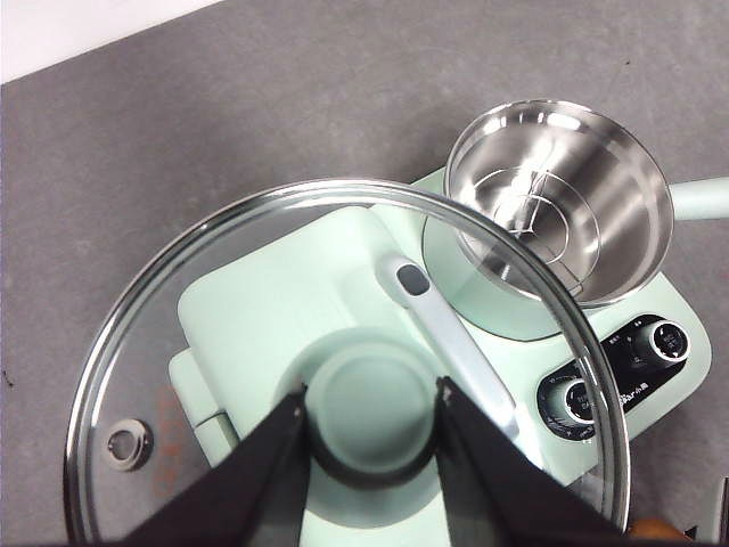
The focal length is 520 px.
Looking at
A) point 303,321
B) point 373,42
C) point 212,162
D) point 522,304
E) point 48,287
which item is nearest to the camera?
point 522,304

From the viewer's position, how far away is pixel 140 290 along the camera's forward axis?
0.153 metres

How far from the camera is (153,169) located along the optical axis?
0.486m

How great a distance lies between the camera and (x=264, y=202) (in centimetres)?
16.7

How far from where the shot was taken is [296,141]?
0.509m

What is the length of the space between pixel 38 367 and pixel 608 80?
622mm

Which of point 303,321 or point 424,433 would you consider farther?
point 303,321

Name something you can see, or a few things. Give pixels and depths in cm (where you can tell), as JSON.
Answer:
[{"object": "glass lid", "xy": [205, 331]}, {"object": "small steamer", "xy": [559, 205], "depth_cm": 41.1}]

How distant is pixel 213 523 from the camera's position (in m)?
0.070

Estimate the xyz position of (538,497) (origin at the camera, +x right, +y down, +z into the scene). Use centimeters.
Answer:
(2.3, 3.2, 7.4)

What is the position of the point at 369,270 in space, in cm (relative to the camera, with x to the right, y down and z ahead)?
(-0.3, -0.2, 37.3)

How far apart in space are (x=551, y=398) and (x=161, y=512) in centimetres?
34.9

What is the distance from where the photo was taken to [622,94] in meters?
0.569

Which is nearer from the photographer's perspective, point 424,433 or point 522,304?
point 424,433

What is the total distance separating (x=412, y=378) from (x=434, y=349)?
0.242 m

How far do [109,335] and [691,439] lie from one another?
1.532 ft

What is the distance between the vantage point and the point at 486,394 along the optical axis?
312 mm

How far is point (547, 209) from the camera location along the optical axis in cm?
41.0
